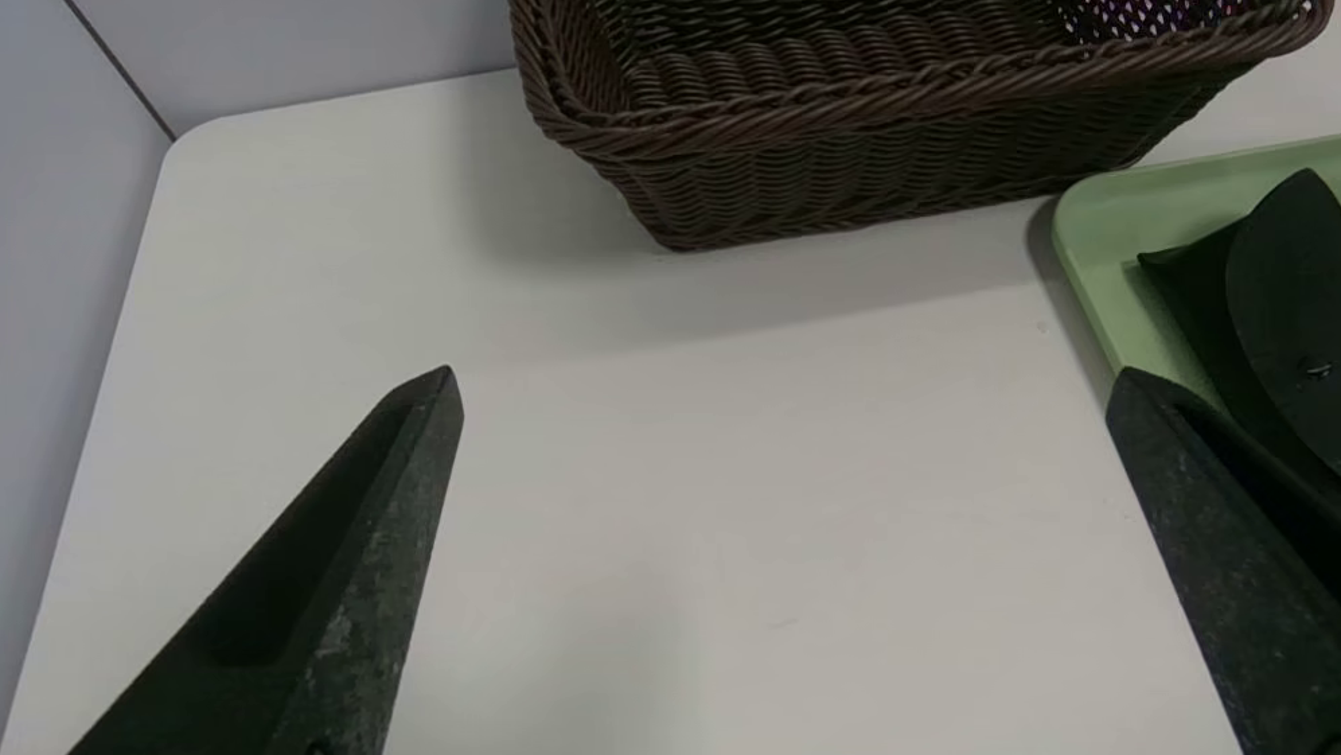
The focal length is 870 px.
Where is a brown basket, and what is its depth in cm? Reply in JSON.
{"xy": [922, 97], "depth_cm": 29.3}
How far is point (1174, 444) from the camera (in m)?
0.101
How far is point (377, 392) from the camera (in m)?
0.372
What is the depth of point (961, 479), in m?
0.326
